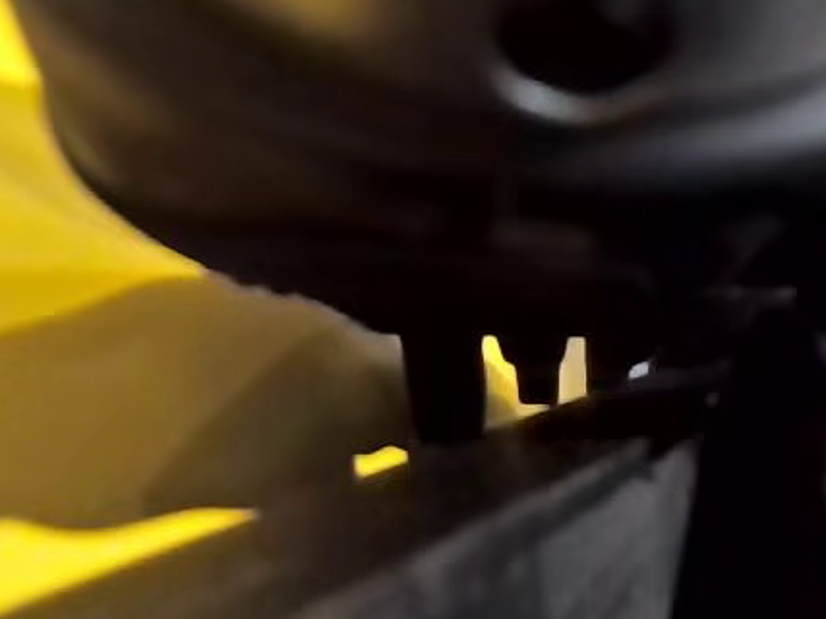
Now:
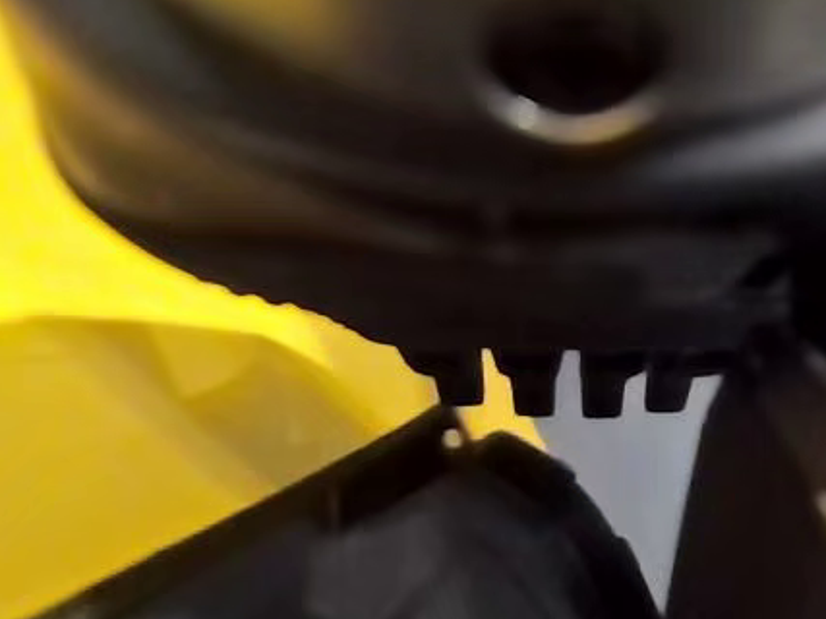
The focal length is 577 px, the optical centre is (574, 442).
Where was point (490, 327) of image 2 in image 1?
on the gripper
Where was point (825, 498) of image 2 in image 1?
on the gripper
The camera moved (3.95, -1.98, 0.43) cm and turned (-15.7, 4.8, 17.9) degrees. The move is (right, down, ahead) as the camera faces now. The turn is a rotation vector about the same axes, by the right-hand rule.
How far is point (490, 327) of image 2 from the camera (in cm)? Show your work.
Match in image 1: it moves with the camera, so can't triangulate
Estimated depth ≈ 7.0 cm
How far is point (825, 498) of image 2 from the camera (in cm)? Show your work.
Match in image 1: it moves with the camera, so can't triangulate
Estimated depth ≈ 4.7 cm
